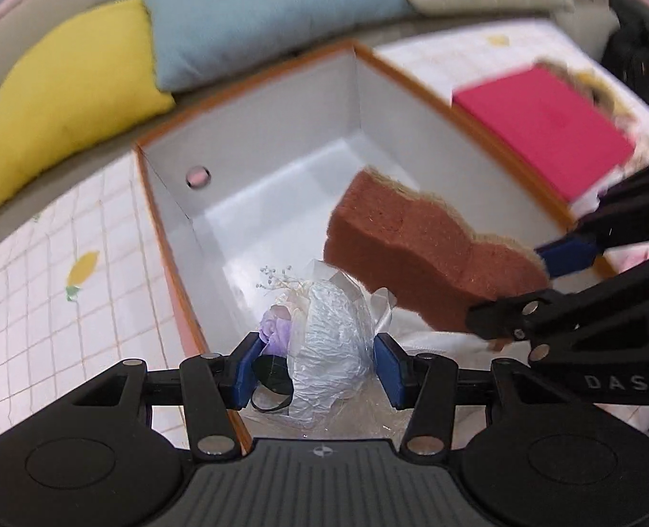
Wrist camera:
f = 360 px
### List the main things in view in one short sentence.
A wavy brown sponge, a small wrapped flower bouquet, a white box with brown edges, a flat pinkish-red object, cushions and black gripper parts are in view.

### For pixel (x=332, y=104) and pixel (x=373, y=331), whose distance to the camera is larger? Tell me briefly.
Pixel (x=332, y=104) is the farther one.

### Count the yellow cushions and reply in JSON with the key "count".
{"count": 1}

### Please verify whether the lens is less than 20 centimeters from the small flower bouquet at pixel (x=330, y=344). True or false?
True.

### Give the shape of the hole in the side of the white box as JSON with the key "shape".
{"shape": "round"}

